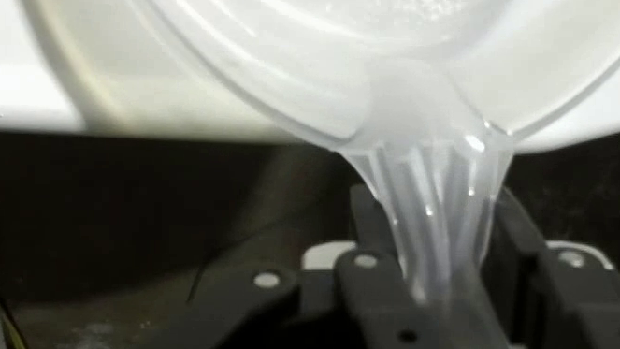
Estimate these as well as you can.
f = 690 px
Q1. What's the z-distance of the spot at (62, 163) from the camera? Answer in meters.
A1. 1.204 m.

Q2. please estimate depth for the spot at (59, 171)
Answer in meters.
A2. 1.211 m.

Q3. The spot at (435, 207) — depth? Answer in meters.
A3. 0.153 m.

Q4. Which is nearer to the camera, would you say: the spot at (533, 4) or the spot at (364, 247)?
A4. The spot at (364, 247).

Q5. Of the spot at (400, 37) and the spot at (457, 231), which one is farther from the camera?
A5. The spot at (400, 37).

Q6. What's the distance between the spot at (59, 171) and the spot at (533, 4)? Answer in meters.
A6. 1.103 m.

